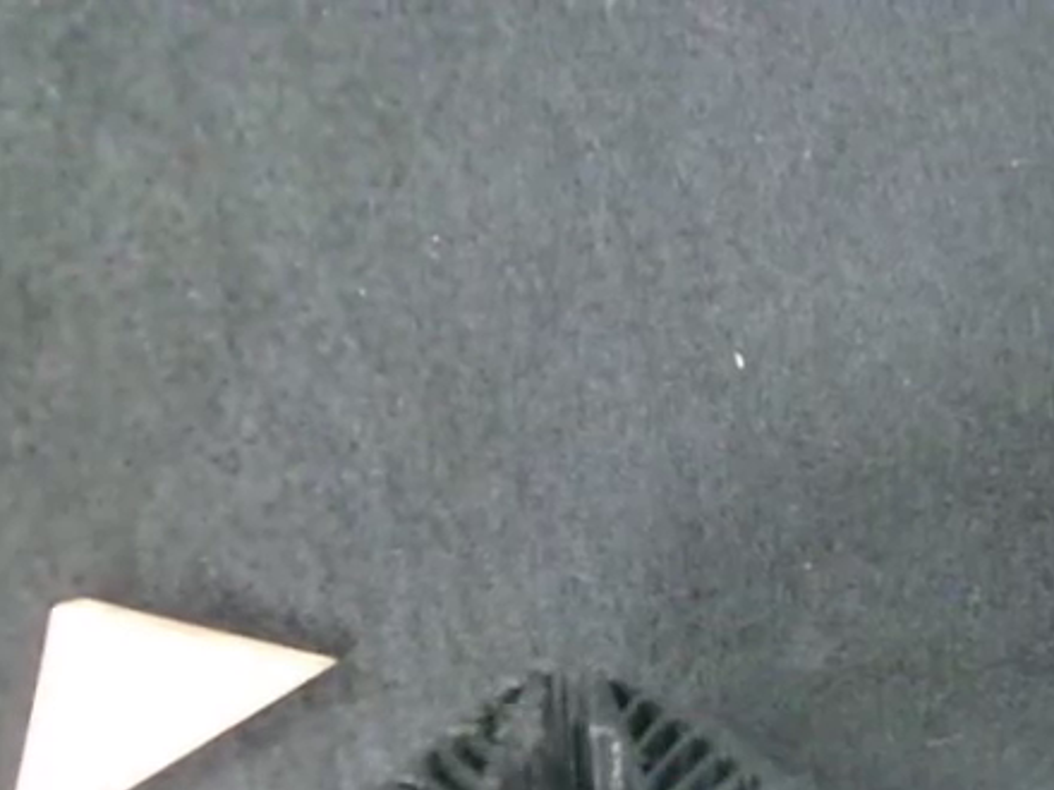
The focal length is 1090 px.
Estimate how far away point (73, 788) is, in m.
0.14
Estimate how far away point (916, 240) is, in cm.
14.3
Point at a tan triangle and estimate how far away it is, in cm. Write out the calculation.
Location: (142, 700)
Opposite edges: (72, 600), (171, 764)
Apparent size = √((171 - 72)² + (764 - 600)²) = 192 px
Real size ≈ 2.4 cm
Distance = focal length · real size / apparent size = 1090 · 2.4 / 192 = 13.6 cm
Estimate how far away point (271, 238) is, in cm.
14.5
